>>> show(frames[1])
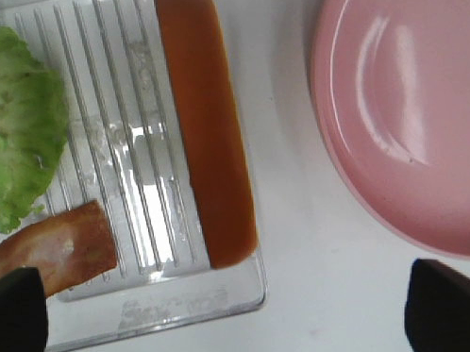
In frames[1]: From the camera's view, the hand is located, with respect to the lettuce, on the right.
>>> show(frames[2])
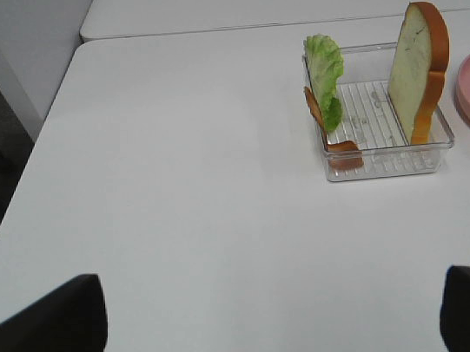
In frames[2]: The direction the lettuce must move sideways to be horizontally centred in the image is left.
